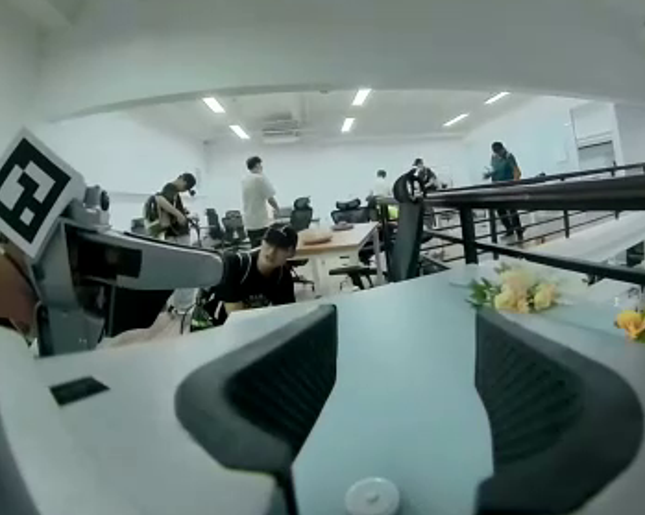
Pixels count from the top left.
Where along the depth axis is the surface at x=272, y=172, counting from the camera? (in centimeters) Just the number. 514.2
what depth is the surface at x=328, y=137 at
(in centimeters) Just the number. 484.7
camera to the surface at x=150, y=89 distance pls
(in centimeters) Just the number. 219.7
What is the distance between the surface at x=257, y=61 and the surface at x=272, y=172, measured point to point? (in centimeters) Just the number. 299.2
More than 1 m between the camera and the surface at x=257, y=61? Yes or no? yes
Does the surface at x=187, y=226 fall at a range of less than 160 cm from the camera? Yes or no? no
